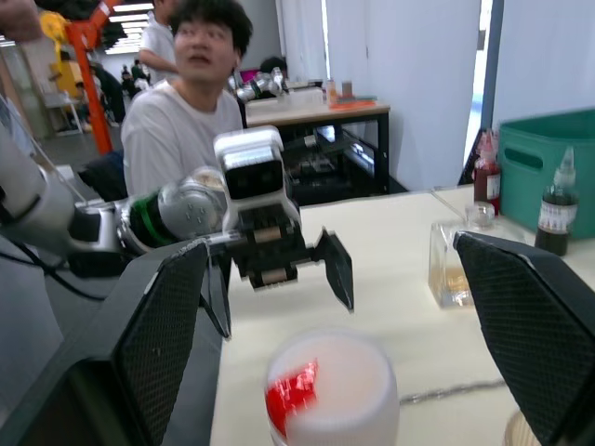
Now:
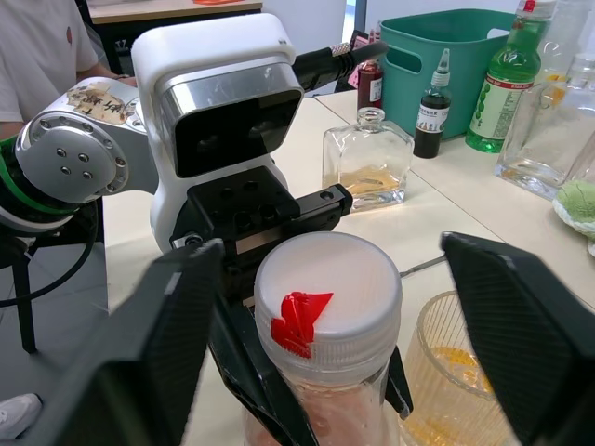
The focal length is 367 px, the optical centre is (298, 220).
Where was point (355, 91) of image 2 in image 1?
[472, 187]
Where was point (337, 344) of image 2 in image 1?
moved
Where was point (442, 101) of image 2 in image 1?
[567, 201]
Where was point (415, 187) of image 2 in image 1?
hidden
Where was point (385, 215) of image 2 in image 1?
hidden
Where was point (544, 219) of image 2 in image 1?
out of view
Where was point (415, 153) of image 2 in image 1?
hidden
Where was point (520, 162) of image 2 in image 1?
out of view
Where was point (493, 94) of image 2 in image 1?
out of view
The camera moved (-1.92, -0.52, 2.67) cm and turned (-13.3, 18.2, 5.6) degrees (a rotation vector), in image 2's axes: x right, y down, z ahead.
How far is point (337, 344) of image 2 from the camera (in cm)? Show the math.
Match in image 1: it moved, so can't triangulate
Estimated depth ≈ 8.3 cm
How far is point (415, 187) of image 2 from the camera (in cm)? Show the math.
Match in image 1: hidden, so can't triangulate
Estimated depth ≈ 47.4 cm
